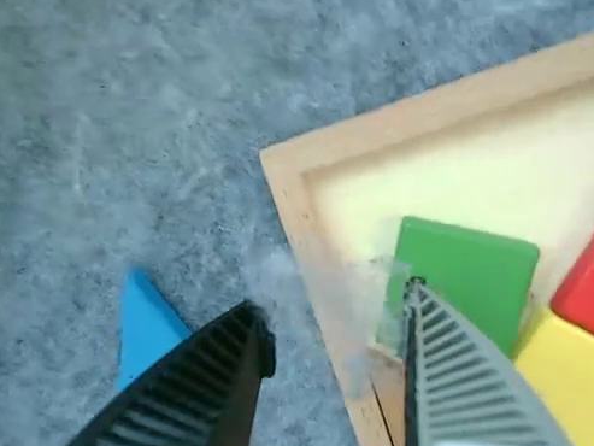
distance camera to the spot at <187, 342>: 10.8 cm
relative depth the spot at <243, 264> wrt the green square at <469, 274>: 2.2 cm
depth order the wooden tray at <283, 170> vs the spot at <417, 329> - farther: the wooden tray at <283, 170>
